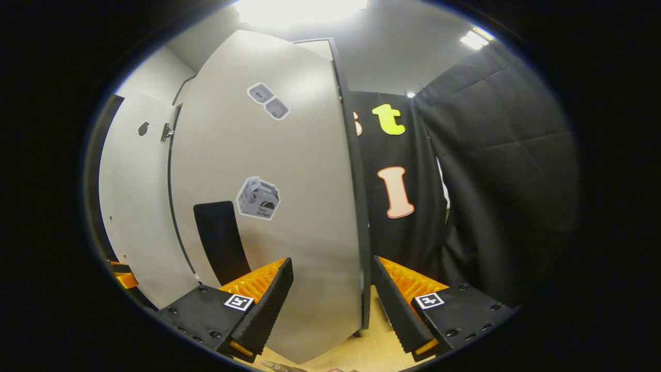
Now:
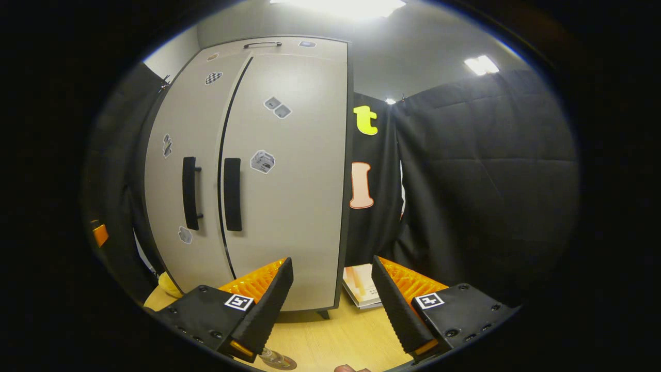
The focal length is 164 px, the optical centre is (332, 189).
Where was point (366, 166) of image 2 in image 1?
[400, 170]
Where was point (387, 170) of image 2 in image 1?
[424, 171]
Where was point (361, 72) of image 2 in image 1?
[370, 69]
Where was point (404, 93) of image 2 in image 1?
[421, 83]
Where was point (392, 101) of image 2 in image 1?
[412, 94]
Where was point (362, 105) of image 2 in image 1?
[382, 104]
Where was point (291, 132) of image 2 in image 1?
[282, 154]
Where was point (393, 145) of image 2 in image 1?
[426, 142]
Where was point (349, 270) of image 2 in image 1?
hidden
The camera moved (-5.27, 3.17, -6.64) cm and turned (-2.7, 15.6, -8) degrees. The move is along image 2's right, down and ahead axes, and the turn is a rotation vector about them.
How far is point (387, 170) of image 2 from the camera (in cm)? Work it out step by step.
In image 1: (424, 171)
Lens distortion: too large to triangulate
Depth by eye: about 107.0 cm
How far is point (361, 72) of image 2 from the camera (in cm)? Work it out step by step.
In image 1: (370, 69)
Lens distortion: too large to triangulate
Depth by eye: about 99.4 cm
